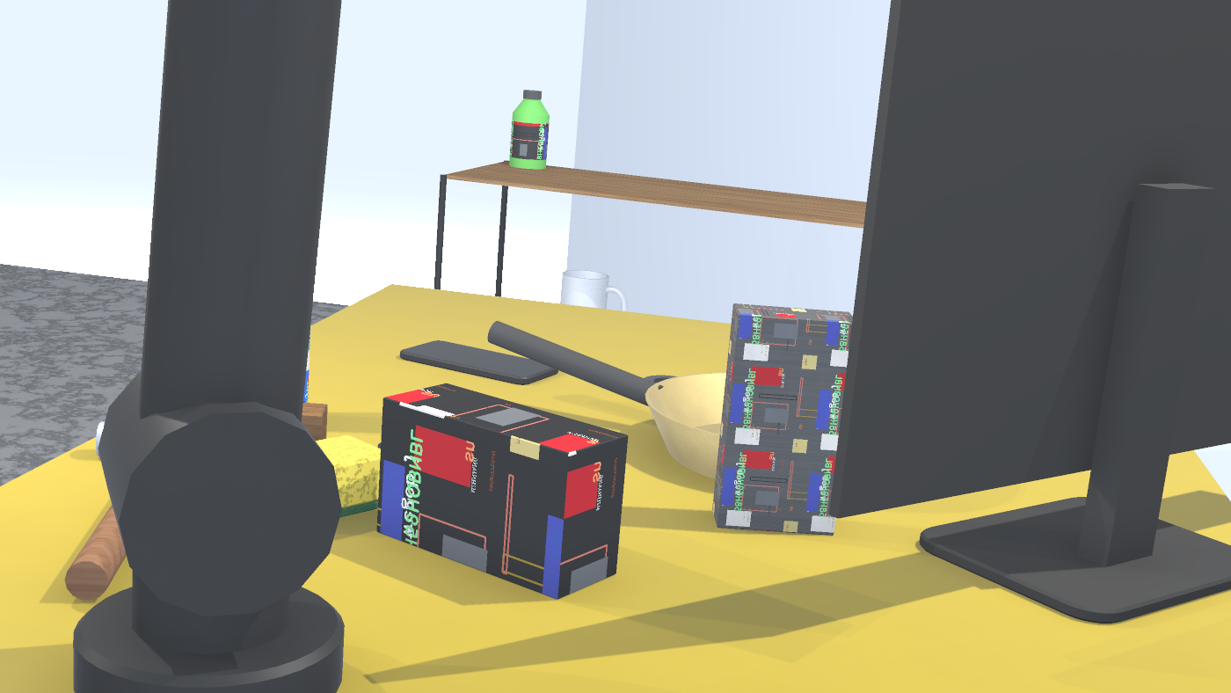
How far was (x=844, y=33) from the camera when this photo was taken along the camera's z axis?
4.680 metres

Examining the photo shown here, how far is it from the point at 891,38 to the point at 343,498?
19.44 inches

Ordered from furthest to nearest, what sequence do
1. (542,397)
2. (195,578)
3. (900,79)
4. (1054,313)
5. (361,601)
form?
(542,397)
(1054,313)
(361,601)
(900,79)
(195,578)

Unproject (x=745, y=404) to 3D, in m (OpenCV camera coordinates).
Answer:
(0.094, 0.042, 1.074)

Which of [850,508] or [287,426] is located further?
[850,508]

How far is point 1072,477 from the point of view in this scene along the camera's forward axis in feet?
4.261

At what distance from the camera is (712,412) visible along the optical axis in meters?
1.359

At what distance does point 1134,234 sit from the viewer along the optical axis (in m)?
1.016

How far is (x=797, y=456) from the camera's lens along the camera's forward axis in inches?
42.70

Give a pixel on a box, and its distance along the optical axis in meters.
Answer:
(781,419), 1.078 meters

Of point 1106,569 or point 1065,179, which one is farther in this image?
point 1106,569

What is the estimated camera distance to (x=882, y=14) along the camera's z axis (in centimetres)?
451.7

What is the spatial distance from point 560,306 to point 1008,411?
0.917 m

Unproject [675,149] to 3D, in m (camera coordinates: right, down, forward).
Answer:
(0.227, -0.742, 5.590)

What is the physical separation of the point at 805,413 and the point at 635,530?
0.150m

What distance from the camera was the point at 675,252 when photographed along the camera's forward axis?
5.619 meters

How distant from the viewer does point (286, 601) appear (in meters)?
0.778

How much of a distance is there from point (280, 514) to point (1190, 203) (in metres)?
0.651
